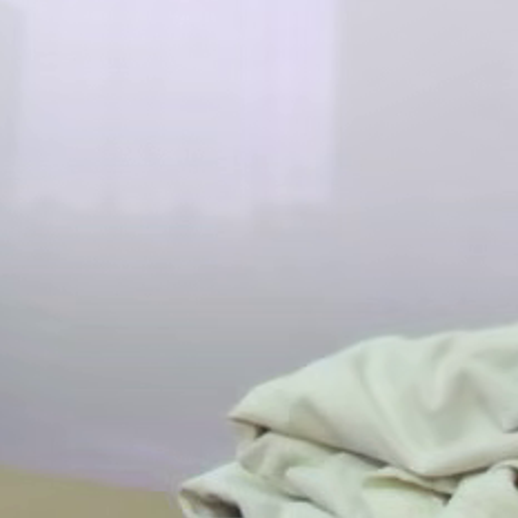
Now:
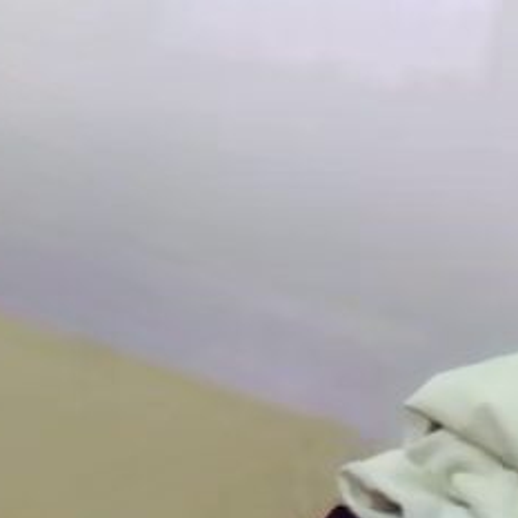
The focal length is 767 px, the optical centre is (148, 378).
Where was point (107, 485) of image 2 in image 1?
out of view
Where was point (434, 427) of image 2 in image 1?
[261, 432]
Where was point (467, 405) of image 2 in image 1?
[286, 402]
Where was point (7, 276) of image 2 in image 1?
out of view
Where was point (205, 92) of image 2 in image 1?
[36, 204]
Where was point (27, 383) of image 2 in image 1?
out of view
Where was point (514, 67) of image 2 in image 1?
[320, 132]
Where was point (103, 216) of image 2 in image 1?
out of view
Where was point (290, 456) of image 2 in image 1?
out of view
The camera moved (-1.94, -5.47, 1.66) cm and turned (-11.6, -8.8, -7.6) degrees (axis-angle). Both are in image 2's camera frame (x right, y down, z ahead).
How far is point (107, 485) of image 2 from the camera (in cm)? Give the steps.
Same point in image 1: out of view, so can't triangulate
Estimated depth ~ 45.2 cm
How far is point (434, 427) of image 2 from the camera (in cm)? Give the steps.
Same point in image 1: (261, 432)
Lens distortion: too large to triangulate
Estimated depth ~ 31.6 cm
